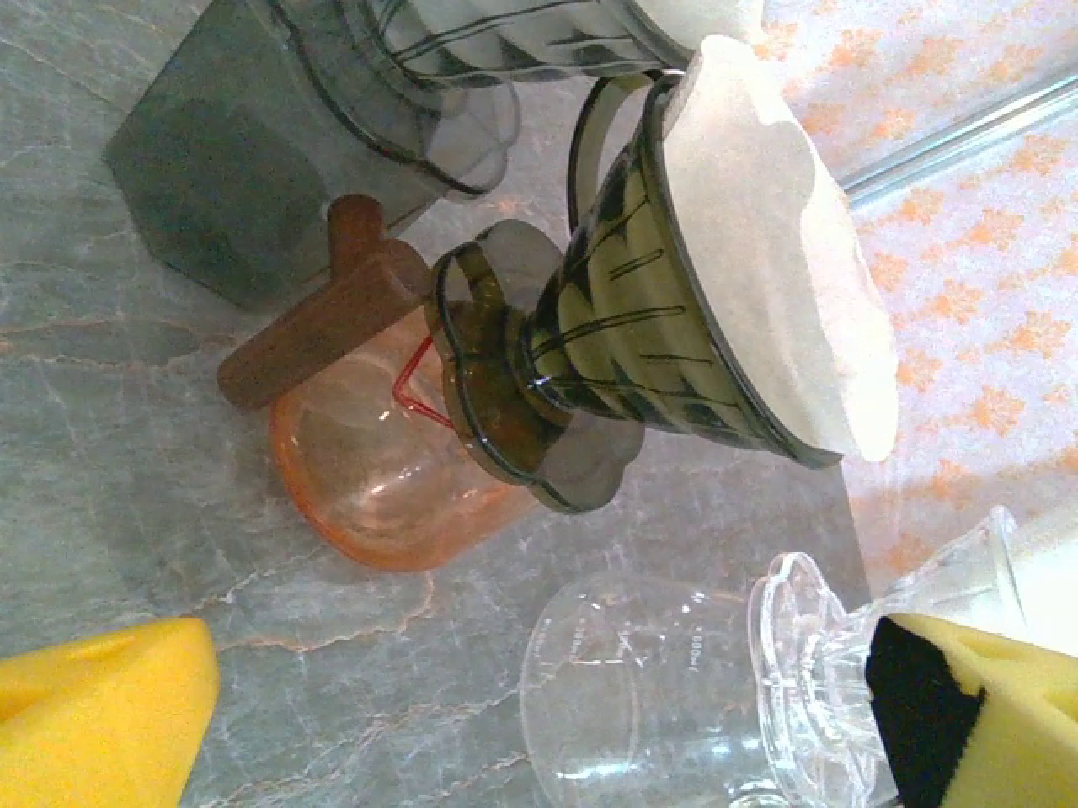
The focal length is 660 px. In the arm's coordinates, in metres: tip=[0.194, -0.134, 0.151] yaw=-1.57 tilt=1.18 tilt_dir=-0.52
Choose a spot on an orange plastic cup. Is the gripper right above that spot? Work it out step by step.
Orange plastic cup: pixel (389, 489)
Where the gripper would land: (133, 695)
Gap right in the image ≈ 0.072 m
Gap up in the image ≈ 0.078 m
Image right, in the arm's axes = (cos(yaw), sin(yaw)) = (cos(-1.57), sin(-1.57)) = (0.001, -1.000)
Image up, in the arm's axes = (-sin(yaw), cos(yaw)) = (1.000, 0.001)
Move = gap right × image right + gap up × image up = 0.072 × (0.001, -1.000) + 0.078 × (1.000, 0.001) = (0.078, -0.072) m
Goal = tip + move = (0.194, -0.134) + (0.078, -0.072) = (0.272, -0.206) m
Distance to move = √(0.078² + (-0.072)²) = 0.106 m
Lined up (within 0.02 m)? 0.106 ≥ 0.02, so no
